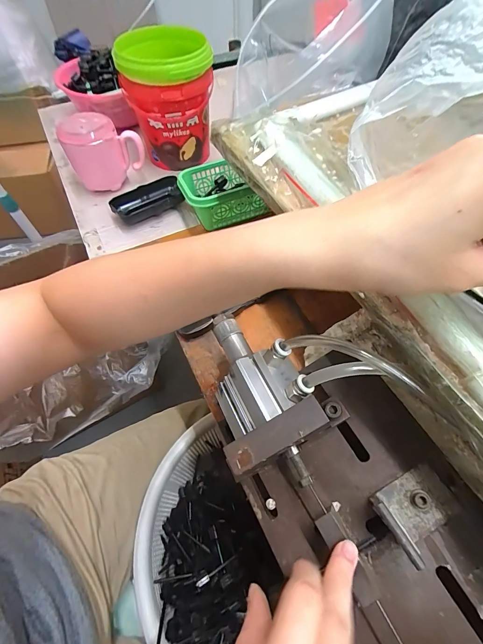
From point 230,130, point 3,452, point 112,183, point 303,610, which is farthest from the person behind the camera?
point 3,452

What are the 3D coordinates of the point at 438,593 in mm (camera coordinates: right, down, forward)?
(128, 176, 198)

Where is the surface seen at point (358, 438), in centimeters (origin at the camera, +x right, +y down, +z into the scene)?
(9.4, 9.3, 24.5)

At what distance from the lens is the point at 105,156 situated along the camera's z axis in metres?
0.44

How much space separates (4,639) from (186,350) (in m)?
0.24

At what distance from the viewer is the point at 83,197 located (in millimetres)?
488

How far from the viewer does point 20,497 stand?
1.222 feet

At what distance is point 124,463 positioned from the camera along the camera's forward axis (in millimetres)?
426

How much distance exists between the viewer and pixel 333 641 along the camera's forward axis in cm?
13.9

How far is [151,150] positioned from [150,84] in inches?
4.10

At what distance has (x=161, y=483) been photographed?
431 millimetres

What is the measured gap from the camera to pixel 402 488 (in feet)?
0.72

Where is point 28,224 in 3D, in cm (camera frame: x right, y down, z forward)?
(-72.7, -33.4, 103.9)

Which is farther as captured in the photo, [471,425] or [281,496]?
[281,496]

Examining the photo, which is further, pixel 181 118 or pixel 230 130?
pixel 181 118

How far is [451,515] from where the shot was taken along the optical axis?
20.7 cm

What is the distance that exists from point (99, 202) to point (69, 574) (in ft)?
1.58

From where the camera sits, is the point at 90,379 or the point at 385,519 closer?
the point at 385,519

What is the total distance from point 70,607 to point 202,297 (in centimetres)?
34.2

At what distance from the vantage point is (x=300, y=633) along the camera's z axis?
135mm

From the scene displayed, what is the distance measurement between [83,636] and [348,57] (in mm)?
701

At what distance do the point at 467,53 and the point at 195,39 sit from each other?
43.0 cm

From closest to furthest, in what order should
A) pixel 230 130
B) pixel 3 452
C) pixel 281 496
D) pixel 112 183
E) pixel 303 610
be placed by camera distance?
pixel 303 610 < pixel 281 496 < pixel 230 130 < pixel 112 183 < pixel 3 452
